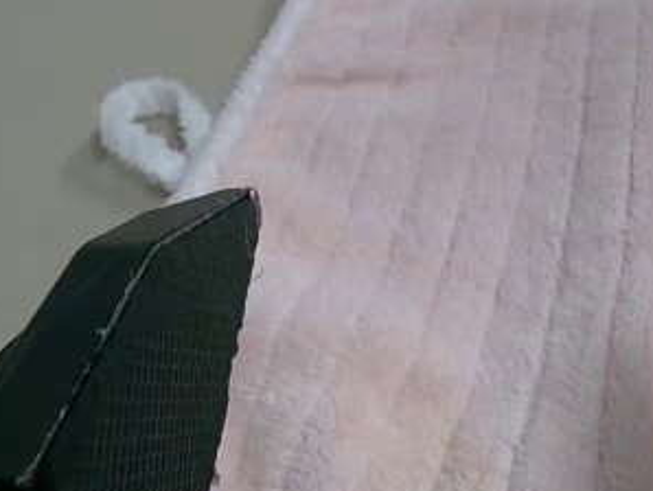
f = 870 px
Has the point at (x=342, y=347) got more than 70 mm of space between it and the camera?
Yes
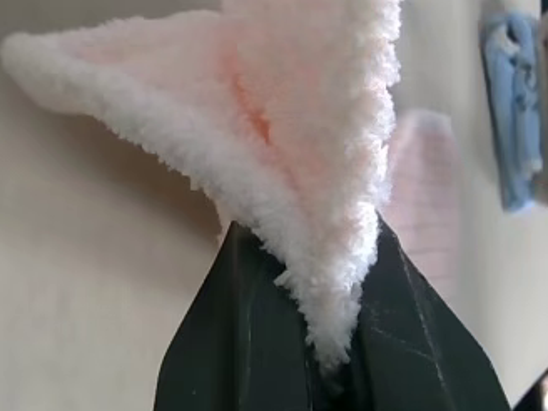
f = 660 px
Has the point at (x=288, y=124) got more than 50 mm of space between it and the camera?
Yes
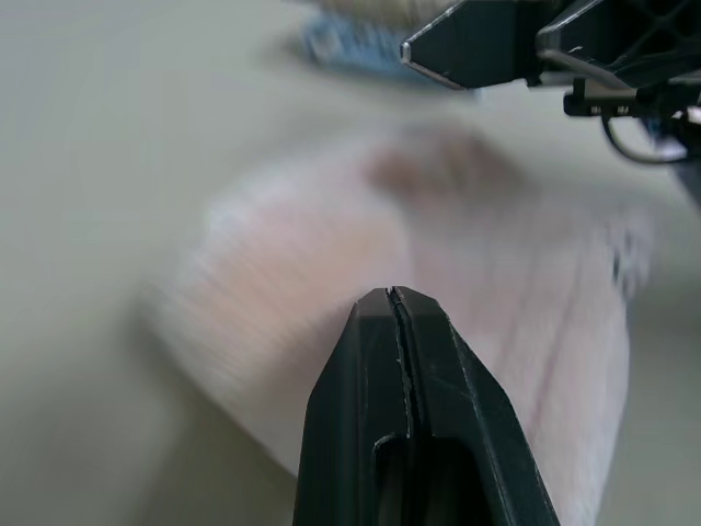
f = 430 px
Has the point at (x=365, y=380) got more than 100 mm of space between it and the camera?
No
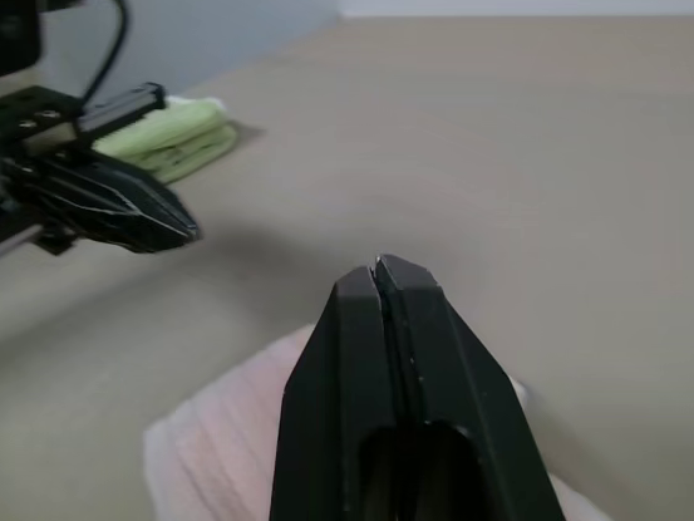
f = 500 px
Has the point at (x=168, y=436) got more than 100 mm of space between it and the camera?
Yes
